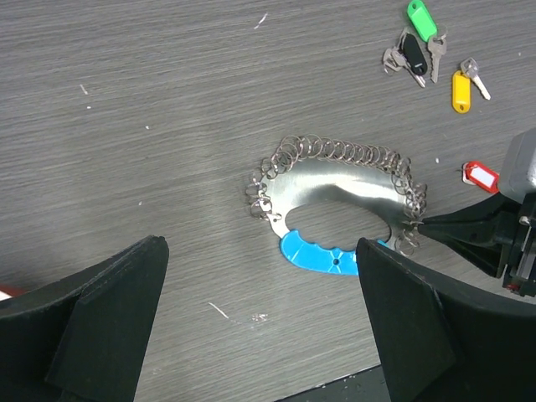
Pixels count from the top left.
**Moving your eyes downward from the top of the picture, which do you hit first: the green-tagged key at <417, 12> or the red-tagged key at <477, 173>?**
the green-tagged key

**As the camera sees it, are both 'the gripper isn't left of the red-tagged key at <477, 173>' and 'the red-tagged key at <477, 173> isn't right of the gripper' true?**
no

**If your eyes travel down the frame, which of the black-tagged key at <410, 48> or the red-tagged key at <477, 173> is the final one they meet?**
the red-tagged key

**If this photo were mirrored horizontally, on which side of the gripper would the red-tagged key at <477, 173> appear, left or right?**
left

**When the gripper slides sideways to push the yellow-tagged key at <461, 81>, which side of the gripper trails, right or left, from the camera's view?**
left

**A vertical line starts at the photo's centre and slides sideways. To cross the black-tagged key at <410, 48> before reaching a side edge, which way should it slide, right or left?**
right

